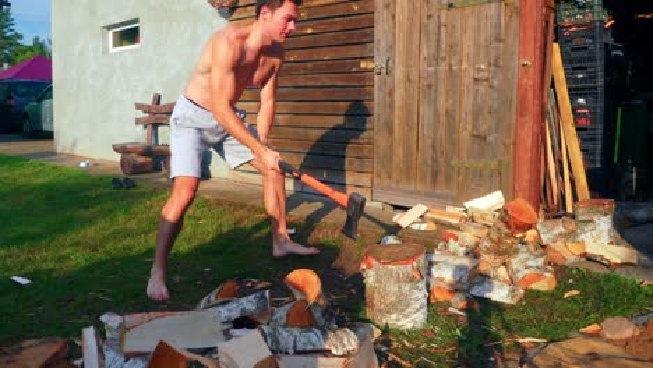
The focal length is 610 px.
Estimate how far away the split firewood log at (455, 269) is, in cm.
385.0
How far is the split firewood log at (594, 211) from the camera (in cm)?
435.2
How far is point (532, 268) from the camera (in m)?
3.85
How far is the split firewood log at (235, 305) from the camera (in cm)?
296.9
